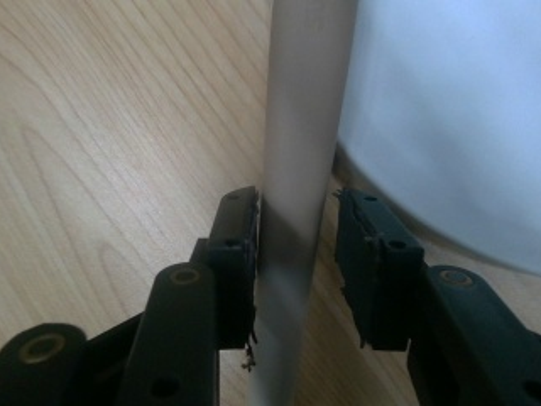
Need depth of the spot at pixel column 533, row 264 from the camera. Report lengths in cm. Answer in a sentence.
The depth of the spot at pixel column 533, row 264 is 11.0 cm.
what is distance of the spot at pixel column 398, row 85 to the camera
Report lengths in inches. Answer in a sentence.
The z-distance from the camera to the spot at pixel column 398, row 85 is 4.4 in.
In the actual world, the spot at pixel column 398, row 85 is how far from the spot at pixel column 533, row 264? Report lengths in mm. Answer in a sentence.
In the real scene, the spot at pixel column 398, row 85 and the spot at pixel column 533, row 264 are separated by 67 mm, point to point.
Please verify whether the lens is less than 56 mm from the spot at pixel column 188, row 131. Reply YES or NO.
NO
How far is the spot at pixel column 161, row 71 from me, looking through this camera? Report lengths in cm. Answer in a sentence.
The range from the camera to the spot at pixel column 161, row 71 is 12.5 cm.
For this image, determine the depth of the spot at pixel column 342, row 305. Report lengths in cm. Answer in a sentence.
The distance from the camera to the spot at pixel column 342, row 305 is 12.2 cm.
